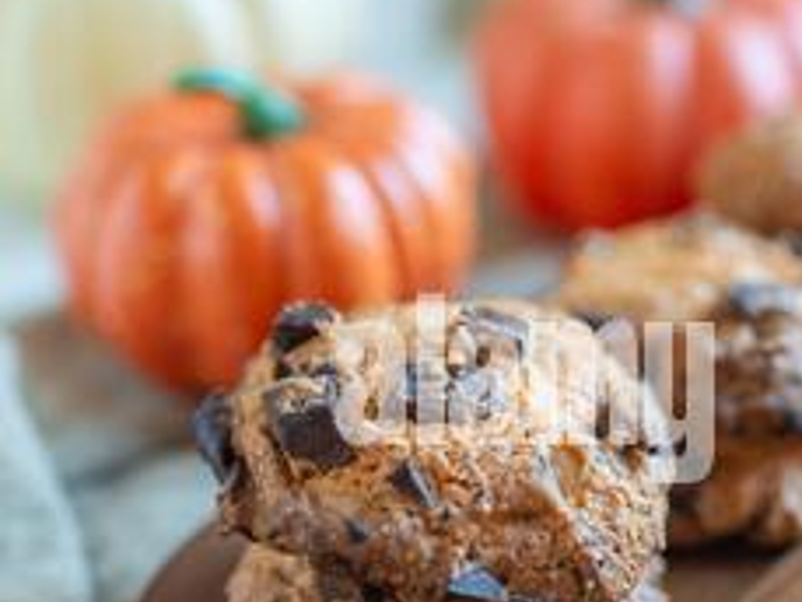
[request] how far is it the chocolate chip cookie at (446, 456) to the orange pumpkin at (257, 215)
Options: 14.1 cm | 4.7 cm | 9.8 cm | 6.7 cm
[reply] 14.1 cm
[request] Tell me the distance from the camera to the chocolate chip cookie at (446, 456).
Options: 45.3 cm | 22.6 cm
[reply] 45.3 cm
[request] Guess how far the orange pumpkin at (257, 215) is from the lens.
Options: 58.1 cm | 30.2 cm
[reply] 58.1 cm
[request] distance camera point (460, 411)
Options: 109.5 cm | 45.9 cm | 70.9 cm
[reply] 45.9 cm
[request] How far off is point (190, 183) from whoever took this picture?
Options: 102.0 cm | 58.3 cm
[reply] 58.3 cm
[request] I'd like to know which is nearer the camera: point (327, 470) or point (211, 334).
Options: point (211, 334) | point (327, 470)
[reply] point (327, 470)
